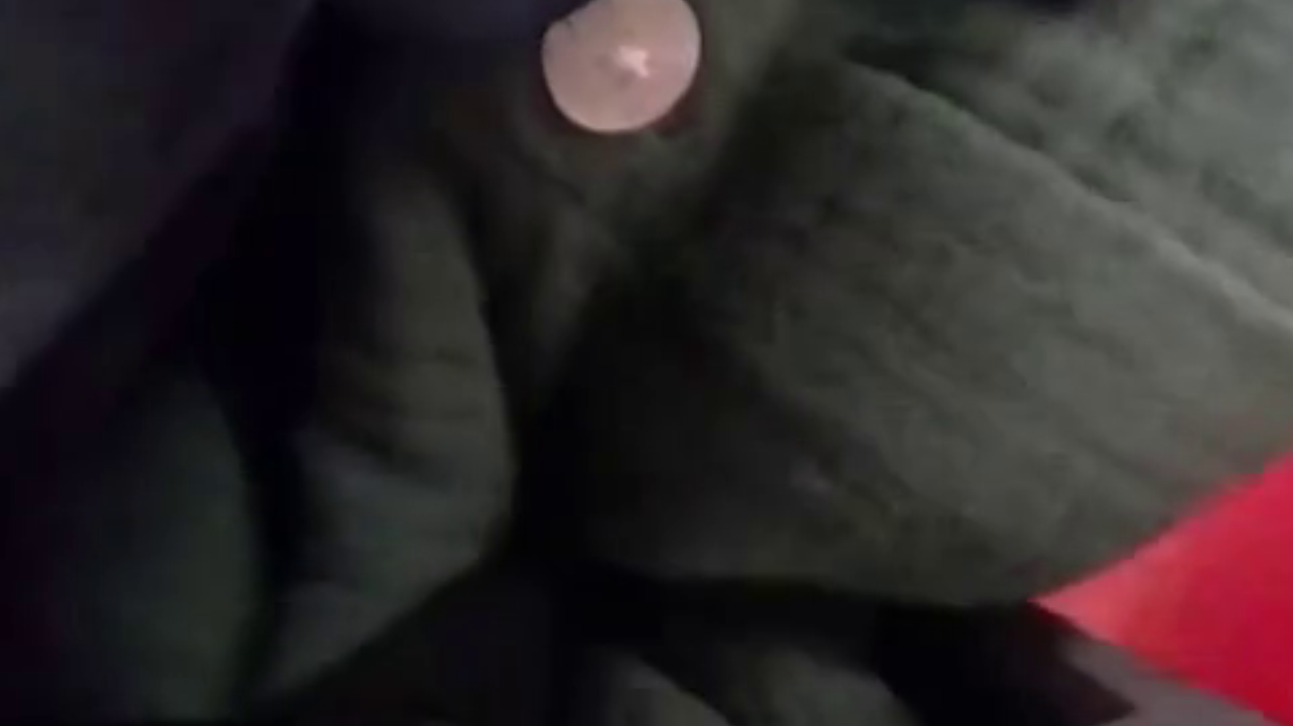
Say whether the pale button appears up or down from the green cloth at x=754, y=719 in the image.
Answer: Up.
Does the pale button measure less than 35 mm in width?
Answer: Yes.
